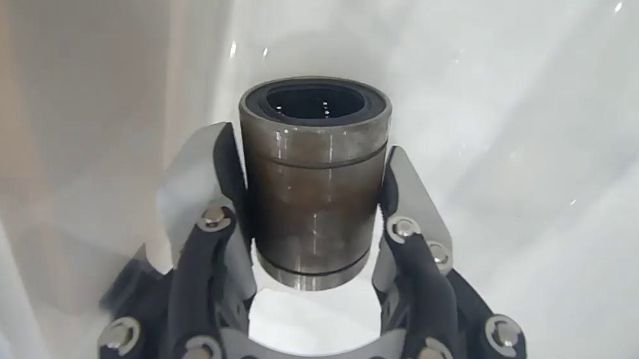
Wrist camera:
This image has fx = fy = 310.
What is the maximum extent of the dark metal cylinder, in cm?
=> approx. 8.0cm
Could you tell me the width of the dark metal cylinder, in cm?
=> approx. 4.5cm
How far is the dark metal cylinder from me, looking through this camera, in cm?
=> approx. 8.9cm
